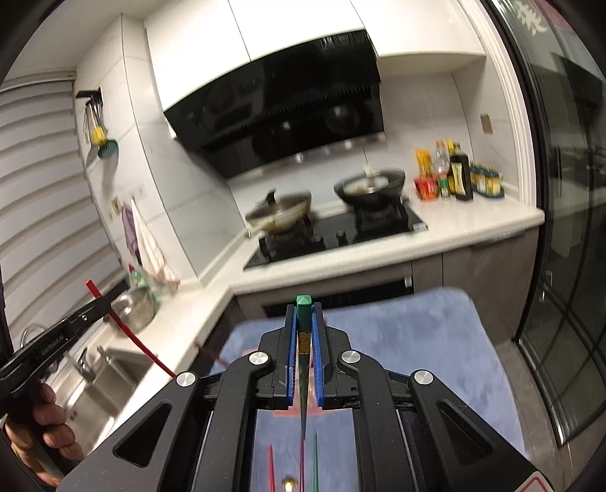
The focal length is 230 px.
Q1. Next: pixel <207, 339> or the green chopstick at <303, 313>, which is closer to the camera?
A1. green chopstick at <303, 313>

